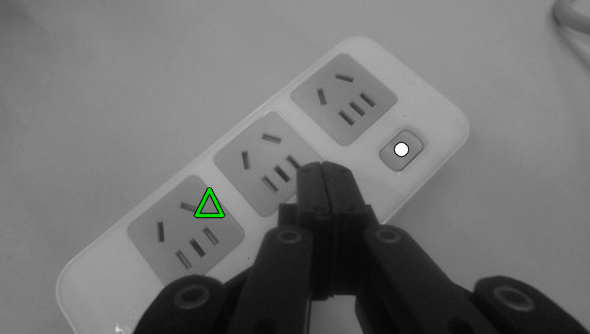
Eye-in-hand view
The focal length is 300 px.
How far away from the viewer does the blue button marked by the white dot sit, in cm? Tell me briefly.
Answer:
About 12.1 centimeters.
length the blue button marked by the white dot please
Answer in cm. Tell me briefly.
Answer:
Estimated 1.8 centimeters.
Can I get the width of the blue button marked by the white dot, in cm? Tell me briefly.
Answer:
Close to 1.1 centimeters.
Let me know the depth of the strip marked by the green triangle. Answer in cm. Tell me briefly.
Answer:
That's 11.6 centimeters.
